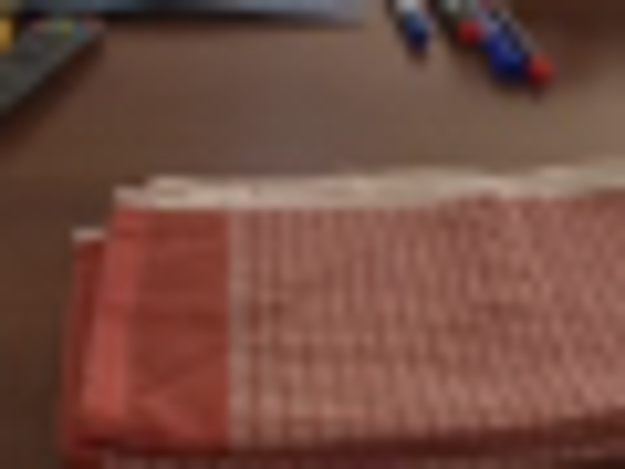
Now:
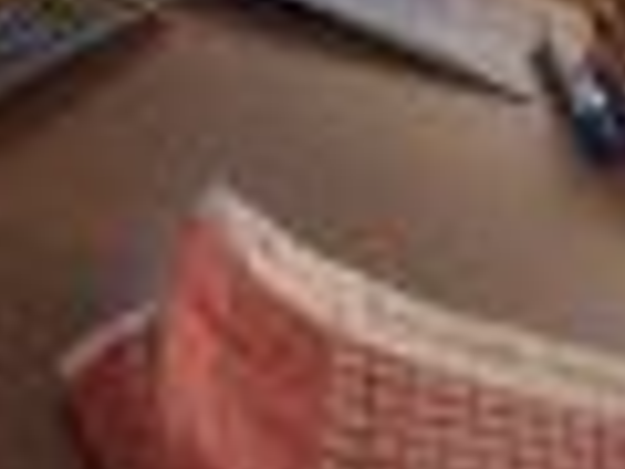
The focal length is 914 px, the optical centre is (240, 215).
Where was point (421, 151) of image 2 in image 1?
[276, 75]
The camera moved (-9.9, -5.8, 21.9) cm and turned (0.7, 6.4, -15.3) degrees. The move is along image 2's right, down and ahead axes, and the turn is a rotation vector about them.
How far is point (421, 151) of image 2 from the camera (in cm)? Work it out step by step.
In image 1: (276, 75)
Lens distortion: small
Corrected for the turn = (276, 75) rotated by (-0.7, -6.4, 15.3) degrees = (209, 87)
Parallax in x = 209 - 421 = -212 px
Pixels from centre = 209 - 240 = -31 px
Depth = (focal length × move right - pixels from centre × move ahead) / parallax = (914 × (-9.9) - (-31) × 21.9) / (-212) = (-9048.6 - (-678.9)) / (-212) = -8369.7 / (-212) = 39.5 cm
